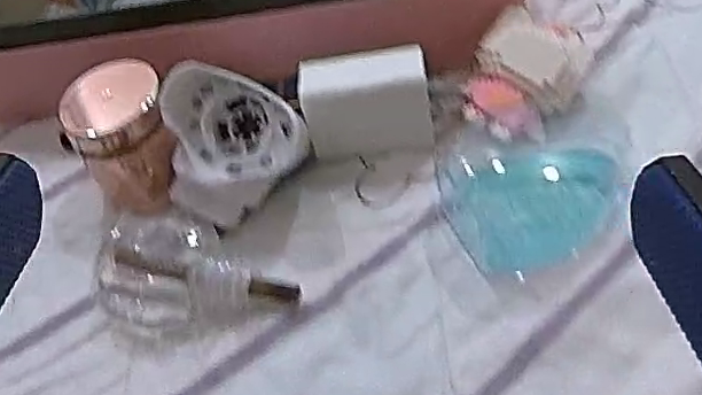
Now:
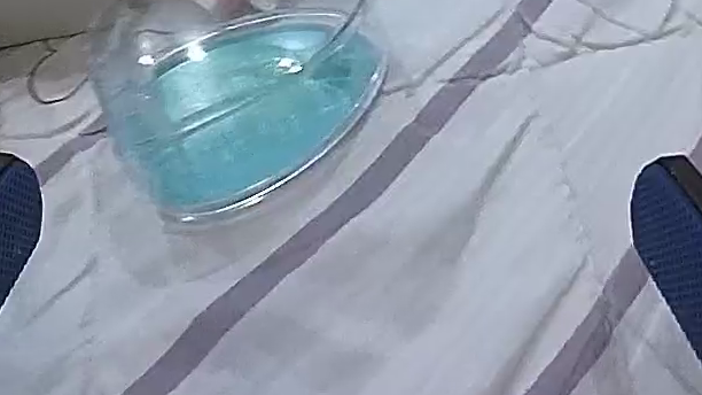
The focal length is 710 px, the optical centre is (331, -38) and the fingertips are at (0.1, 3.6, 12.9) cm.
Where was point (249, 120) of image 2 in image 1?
[539, 214]
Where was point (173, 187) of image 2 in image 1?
[493, 259]
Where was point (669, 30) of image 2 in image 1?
out of view
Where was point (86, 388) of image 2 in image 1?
[446, 393]
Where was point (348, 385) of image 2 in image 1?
[625, 372]
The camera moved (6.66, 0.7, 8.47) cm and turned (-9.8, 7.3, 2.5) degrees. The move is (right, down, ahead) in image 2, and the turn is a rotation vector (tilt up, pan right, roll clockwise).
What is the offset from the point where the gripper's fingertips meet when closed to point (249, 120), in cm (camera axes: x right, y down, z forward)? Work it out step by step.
Match in image 1: (539, 214)
Lens distortion: too large to triangulate
Depth ≈ 16.9 cm
Right of the camera = (x - centre x) × depth / focal length = (249 - 331) × 16.9 / 710 = -2.0 cm
Down from the camera = (y - centre y) × depth / focal length = (120 - (-38)) × 16.9 / 710 = 3.8 cm
From the fingertips = (right, down, depth) - fingertips = (-2.0, 3.8, 16.9) - (0.1, 3.6, 12.9) = (-2.1, 0.2, 4.0) cm
Would the fingertips close on that exact spot? no
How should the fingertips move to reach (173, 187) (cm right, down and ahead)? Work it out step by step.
Match in image 1: (493, 259)
Lens distortion: too large to triangulate
Depth ≈ 15.9 cm
Right of the camera ≈ -3.7 cm
Down from the camera ≈ 5.3 cm
From the fingertips = (right, down, depth) - fingertips = (-3.7, 5.3, 15.9) - (0.1, 3.6, 12.9) = (-3.8, 1.7, 3.0) cm
Would the fingertips close on that exact spot? no
